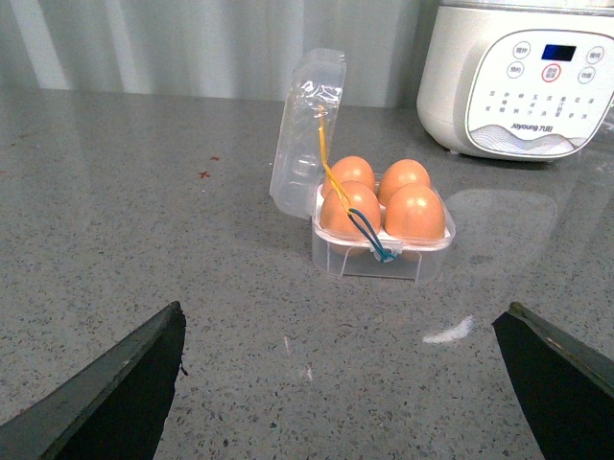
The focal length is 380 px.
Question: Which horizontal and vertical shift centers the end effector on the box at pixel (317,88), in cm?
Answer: Left: 0.3 cm, up: 3.4 cm

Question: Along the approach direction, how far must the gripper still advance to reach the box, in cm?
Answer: 14.7 cm

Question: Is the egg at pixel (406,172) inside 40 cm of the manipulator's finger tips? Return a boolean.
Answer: True

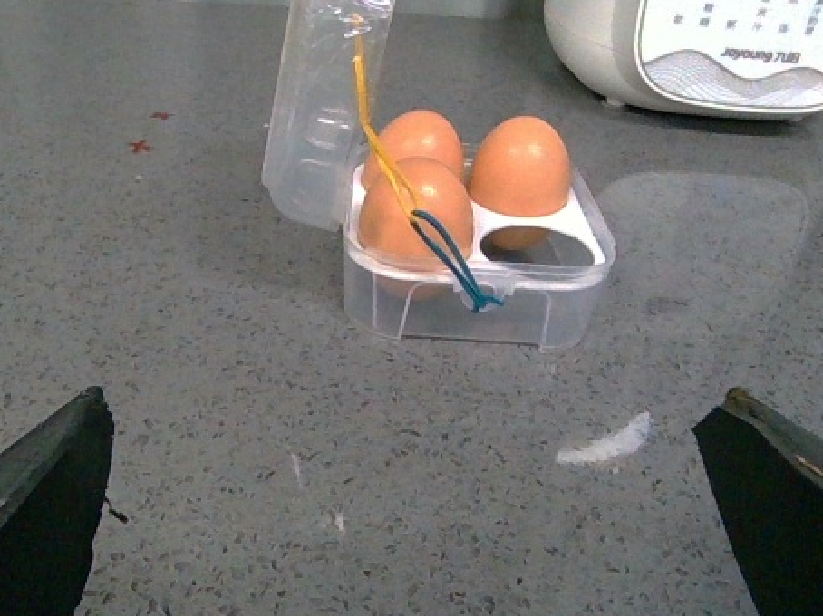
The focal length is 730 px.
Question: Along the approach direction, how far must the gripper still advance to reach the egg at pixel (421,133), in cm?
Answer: 20.0 cm

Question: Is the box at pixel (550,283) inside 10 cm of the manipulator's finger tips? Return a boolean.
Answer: False

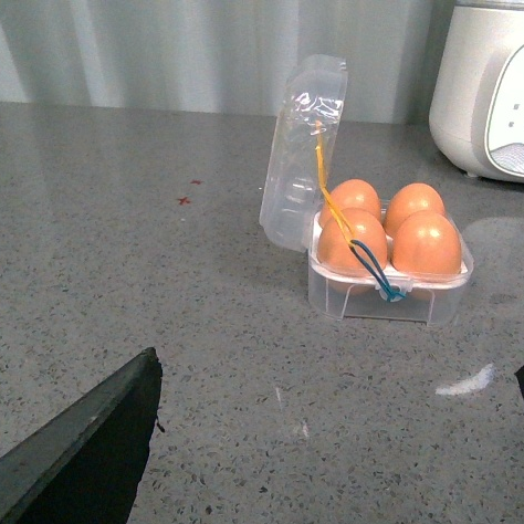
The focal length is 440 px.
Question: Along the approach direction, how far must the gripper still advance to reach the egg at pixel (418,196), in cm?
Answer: 20.3 cm

